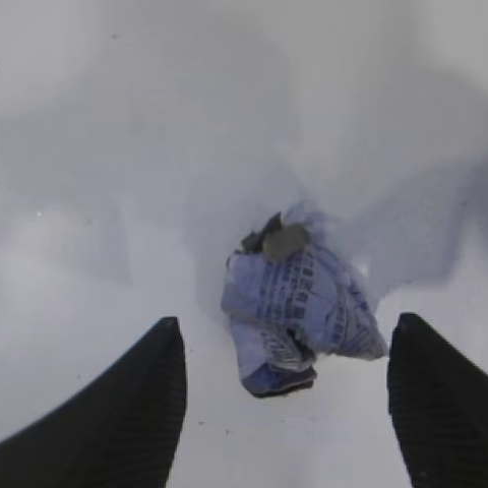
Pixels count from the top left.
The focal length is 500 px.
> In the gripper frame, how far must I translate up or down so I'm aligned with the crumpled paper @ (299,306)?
up by 0.4cm
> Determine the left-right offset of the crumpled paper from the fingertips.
right by 0.4cm
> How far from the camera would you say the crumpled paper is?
about 12.2cm
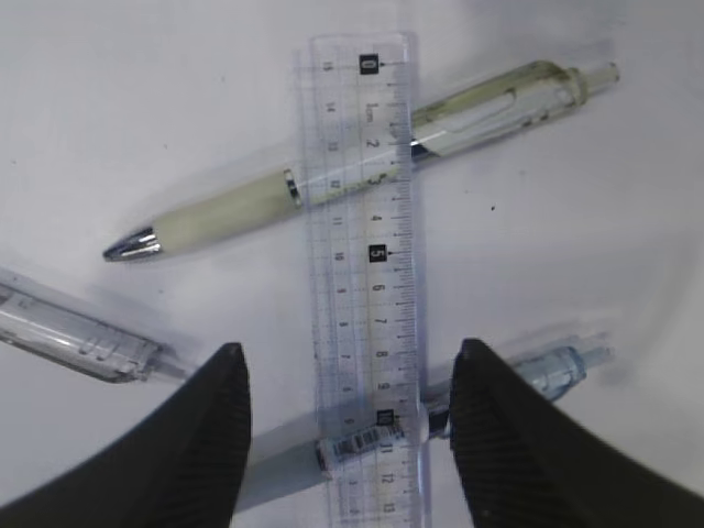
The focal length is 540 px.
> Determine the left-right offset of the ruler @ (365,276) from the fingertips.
right by 0.6cm
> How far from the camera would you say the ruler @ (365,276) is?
about 16.2cm
